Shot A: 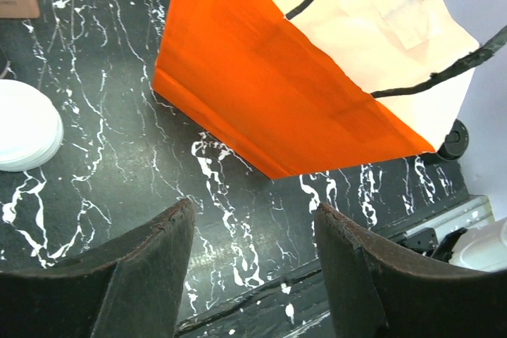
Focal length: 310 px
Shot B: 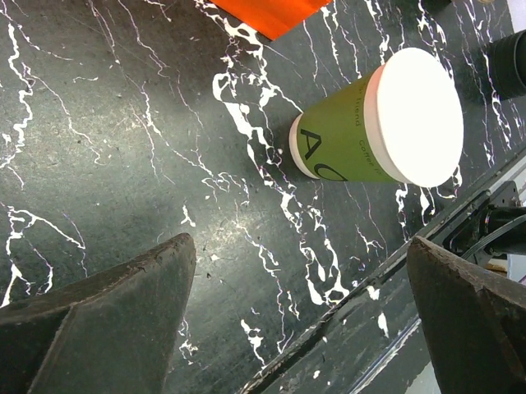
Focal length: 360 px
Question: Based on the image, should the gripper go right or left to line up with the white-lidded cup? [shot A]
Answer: left

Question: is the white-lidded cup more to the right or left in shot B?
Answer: right

